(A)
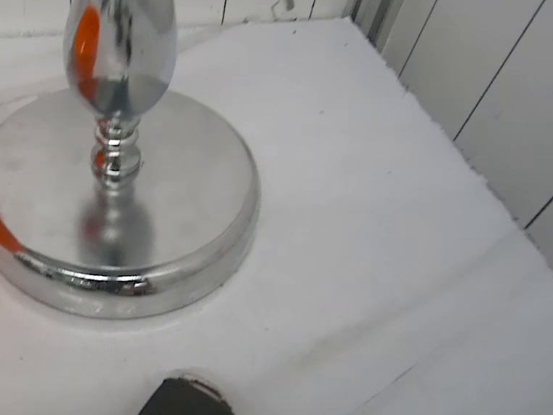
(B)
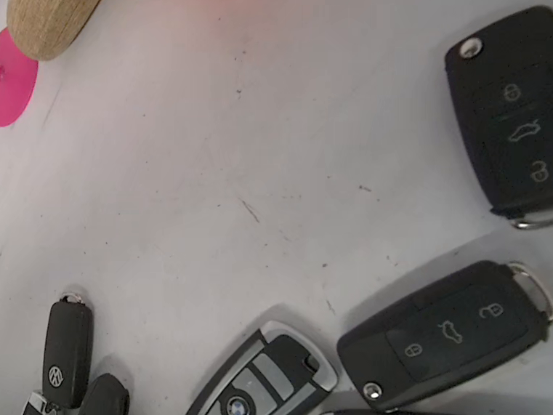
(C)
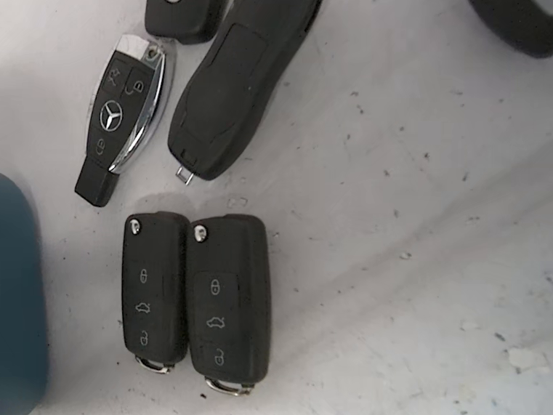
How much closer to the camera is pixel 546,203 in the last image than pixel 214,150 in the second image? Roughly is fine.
10 cm

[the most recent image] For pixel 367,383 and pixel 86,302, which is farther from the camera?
pixel 86,302

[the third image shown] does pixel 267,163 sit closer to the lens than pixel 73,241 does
yes

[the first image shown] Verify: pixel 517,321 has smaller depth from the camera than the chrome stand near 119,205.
no

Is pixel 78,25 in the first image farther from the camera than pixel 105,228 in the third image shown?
no

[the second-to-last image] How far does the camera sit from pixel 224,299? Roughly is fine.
roughly 26 cm

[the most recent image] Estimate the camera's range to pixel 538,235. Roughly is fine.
roughly 18 cm

